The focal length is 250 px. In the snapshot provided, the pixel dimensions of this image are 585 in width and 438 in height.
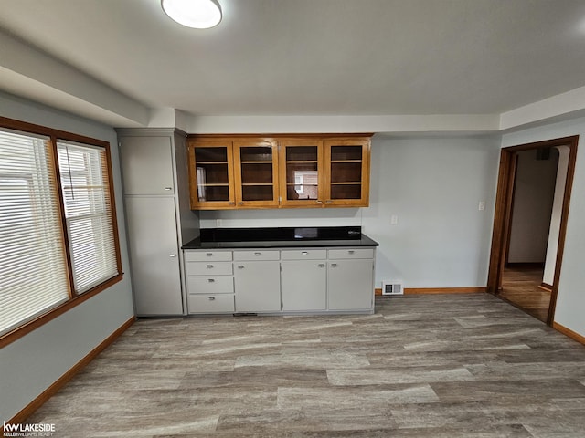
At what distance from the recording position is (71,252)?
210 centimetres

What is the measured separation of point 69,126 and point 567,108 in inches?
171

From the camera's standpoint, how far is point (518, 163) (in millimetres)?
4438

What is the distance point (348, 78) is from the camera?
188 cm

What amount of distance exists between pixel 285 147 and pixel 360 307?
6.98 ft

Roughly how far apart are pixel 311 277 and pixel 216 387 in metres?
1.43

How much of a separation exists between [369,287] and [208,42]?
277cm

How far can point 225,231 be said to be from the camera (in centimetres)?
336

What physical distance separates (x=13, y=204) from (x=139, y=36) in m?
1.40

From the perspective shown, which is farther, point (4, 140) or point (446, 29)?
point (4, 140)

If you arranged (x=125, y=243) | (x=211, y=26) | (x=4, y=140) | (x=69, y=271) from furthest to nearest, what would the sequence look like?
1. (x=125, y=243)
2. (x=69, y=271)
3. (x=4, y=140)
4. (x=211, y=26)

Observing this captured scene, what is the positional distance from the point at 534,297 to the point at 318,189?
3.36 m

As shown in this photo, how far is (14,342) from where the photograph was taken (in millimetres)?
1621

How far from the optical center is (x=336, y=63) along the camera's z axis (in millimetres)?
1638

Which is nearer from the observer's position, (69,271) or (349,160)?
(69,271)

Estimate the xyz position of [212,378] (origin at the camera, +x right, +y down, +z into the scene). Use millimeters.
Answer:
(-648, 1293, 2018)

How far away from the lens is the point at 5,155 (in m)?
1.62

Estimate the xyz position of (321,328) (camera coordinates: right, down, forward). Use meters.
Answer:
(0.32, 1.20, 2.73)

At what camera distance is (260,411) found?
1.70 m

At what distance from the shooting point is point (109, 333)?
8.16ft

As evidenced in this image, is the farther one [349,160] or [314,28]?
[349,160]

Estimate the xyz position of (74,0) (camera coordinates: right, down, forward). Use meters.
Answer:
(-0.94, -0.94, 1.07)

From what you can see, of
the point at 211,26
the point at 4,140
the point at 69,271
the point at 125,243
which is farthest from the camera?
the point at 125,243
